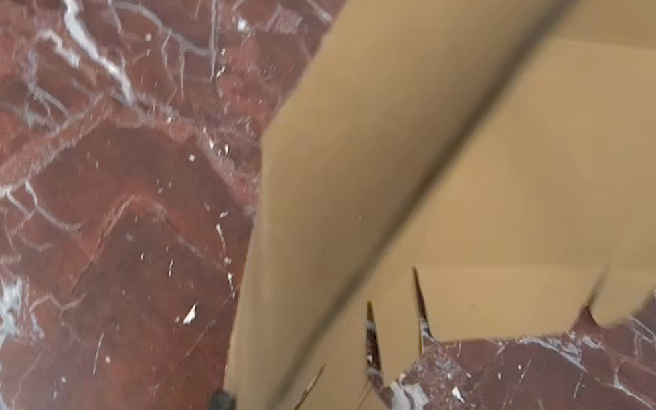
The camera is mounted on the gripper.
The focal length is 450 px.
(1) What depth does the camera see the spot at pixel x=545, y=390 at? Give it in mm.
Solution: 353 millimeters.
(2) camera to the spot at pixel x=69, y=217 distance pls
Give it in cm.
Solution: 24.7 centimeters.
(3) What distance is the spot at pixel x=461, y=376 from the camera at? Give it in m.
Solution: 0.329 meters.
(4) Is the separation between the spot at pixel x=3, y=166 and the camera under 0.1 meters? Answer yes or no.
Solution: No.
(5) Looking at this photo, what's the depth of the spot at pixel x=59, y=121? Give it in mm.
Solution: 262 millimeters.
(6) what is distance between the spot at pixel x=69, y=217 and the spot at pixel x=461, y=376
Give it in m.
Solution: 0.265 meters.
